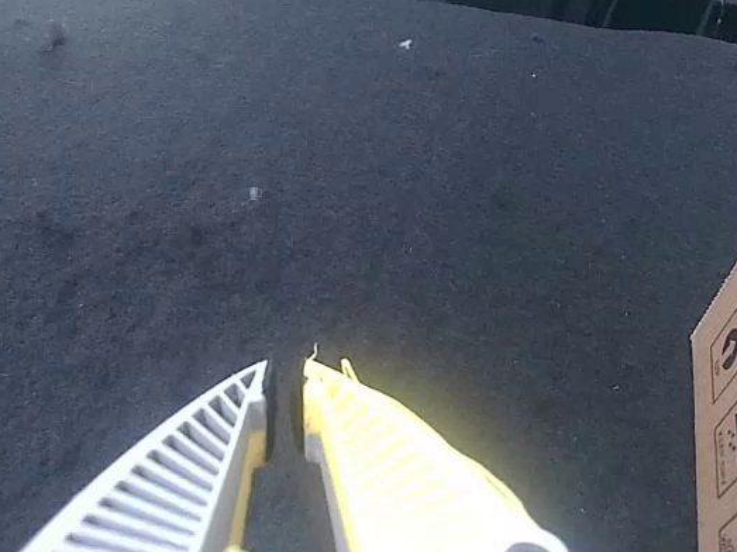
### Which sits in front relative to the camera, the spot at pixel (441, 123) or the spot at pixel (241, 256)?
The spot at pixel (241, 256)

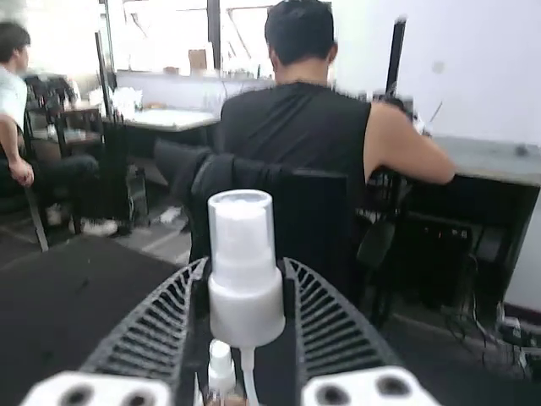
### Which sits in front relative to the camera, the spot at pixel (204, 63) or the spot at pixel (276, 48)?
The spot at pixel (276, 48)

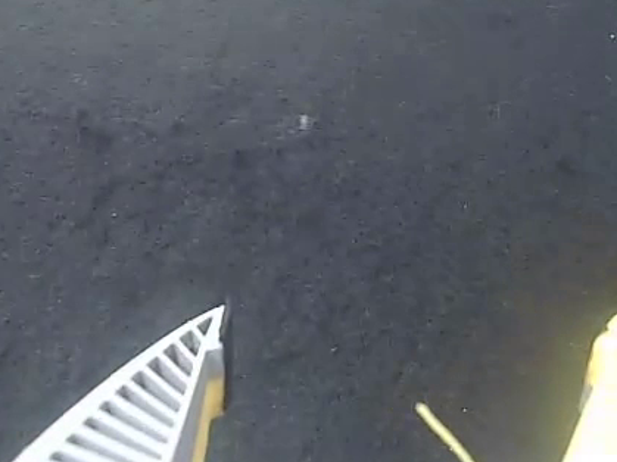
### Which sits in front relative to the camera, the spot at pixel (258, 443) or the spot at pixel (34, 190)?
The spot at pixel (258, 443)

